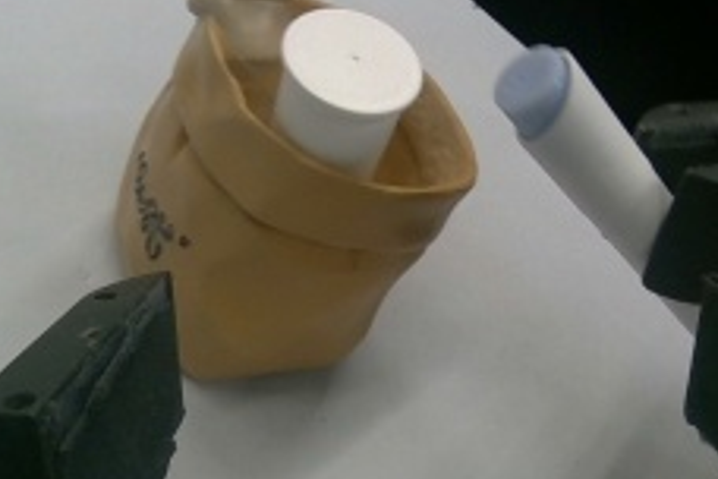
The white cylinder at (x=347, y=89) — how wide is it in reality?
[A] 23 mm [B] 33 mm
A

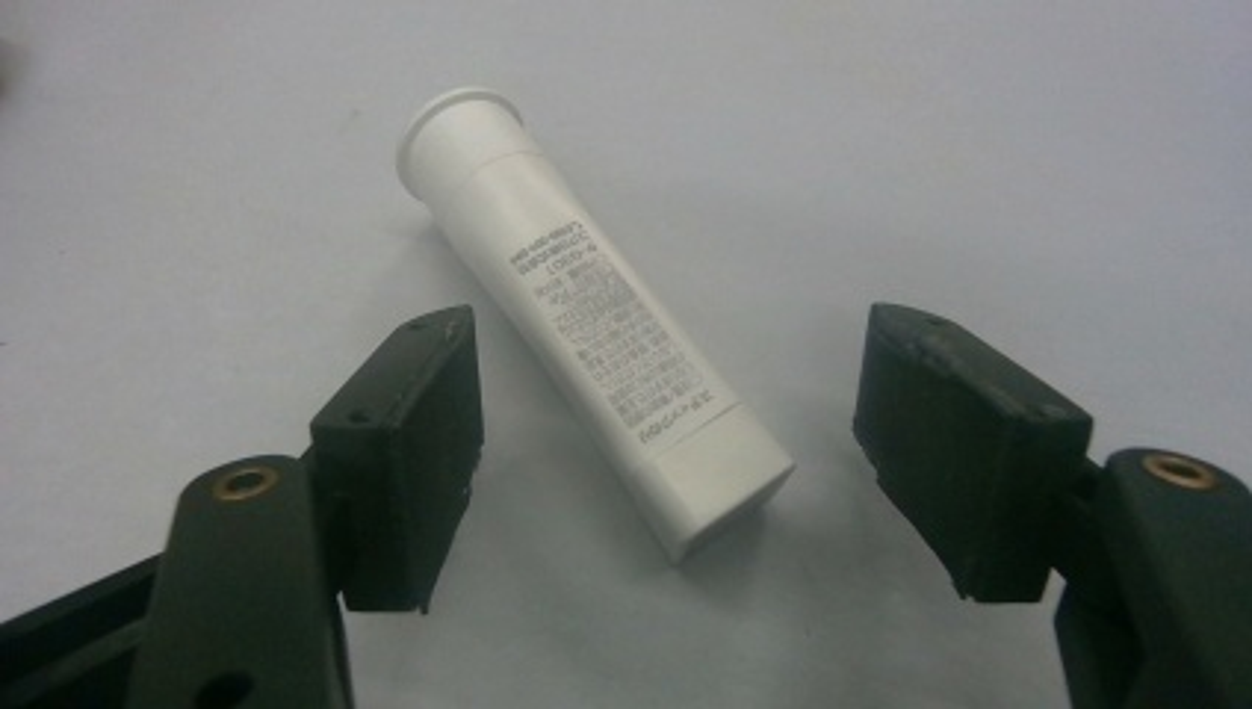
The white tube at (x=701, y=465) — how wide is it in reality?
19 mm

